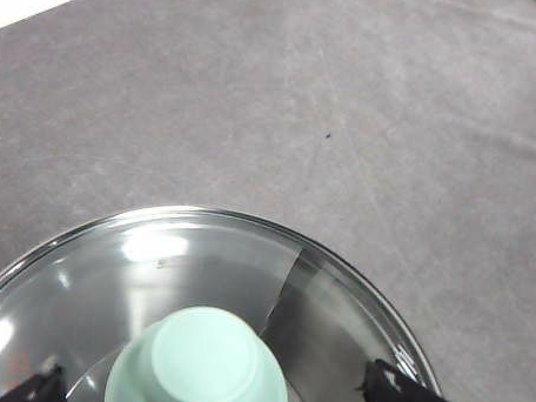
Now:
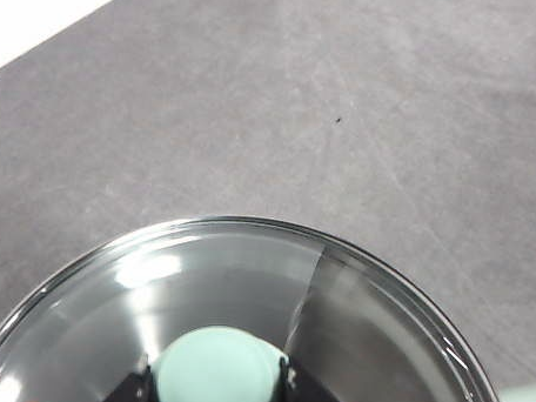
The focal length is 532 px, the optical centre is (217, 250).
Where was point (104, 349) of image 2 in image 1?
[95, 318]
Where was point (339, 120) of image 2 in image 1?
[329, 136]
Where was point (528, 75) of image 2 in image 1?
[507, 123]
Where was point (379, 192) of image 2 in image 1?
[357, 210]
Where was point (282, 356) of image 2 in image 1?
moved
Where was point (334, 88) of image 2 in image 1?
[328, 105]
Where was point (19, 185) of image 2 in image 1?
[8, 148]
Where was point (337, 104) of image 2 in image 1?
[329, 120]
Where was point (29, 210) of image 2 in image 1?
[15, 175]
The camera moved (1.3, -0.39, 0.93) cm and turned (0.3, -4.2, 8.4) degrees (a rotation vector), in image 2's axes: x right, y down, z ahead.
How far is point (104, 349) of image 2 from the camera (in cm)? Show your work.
Match in image 1: (95, 318)
Lens distortion: small
Corrected for the turn = (95, 318) rotated by (-0.3, 4.2, -8.4) degrees = (146, 334)
Parallax in x = 146 - 104 = 42 px
Pixels from centre = 146 - 217 = -71 px
Depth = (focal length · move right - pixels from centre · move ahead) / parallax = (532 · 1.3 - (-71) · 0.93) / 42 = (691.6 - (-66.03)) / 42 = 757.63 / 42 = 18.0 cm
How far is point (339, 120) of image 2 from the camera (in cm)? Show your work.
Match in image 1: (329, 136)
Lens distortion: small
Corrected for the turn = (329, 136) rotated by (-0.3, 4.2, -8.4) degrees = (352, 119)
Parallax in x = 352 - 339 = 13 px
Pixels from centre = 352 - 217 = 135 px
Depth = (focal length · move right - pixels from centre · move ahead) / parallax = (532 · 1.3 - 135 · 0.93) / 13 = (691.6 - 125.55) / 13 = 566.05 / 13 = 43.5 cm
